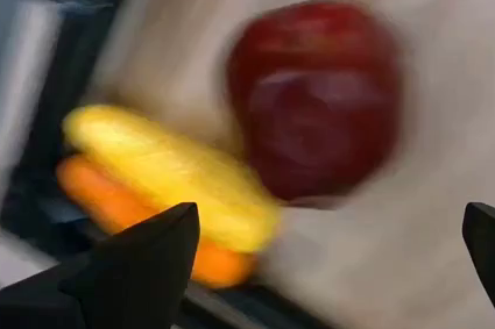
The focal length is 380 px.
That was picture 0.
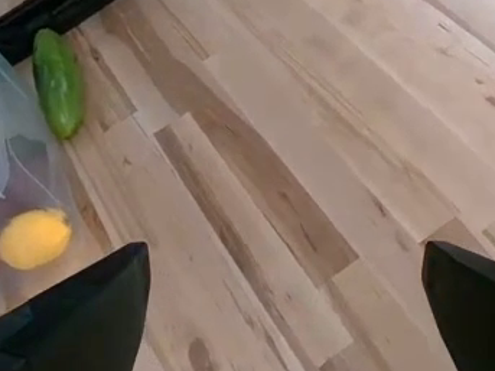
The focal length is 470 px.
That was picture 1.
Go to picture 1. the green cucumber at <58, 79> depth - 19.9 in
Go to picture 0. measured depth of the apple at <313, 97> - 5.0 in
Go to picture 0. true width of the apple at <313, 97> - 2.5 in
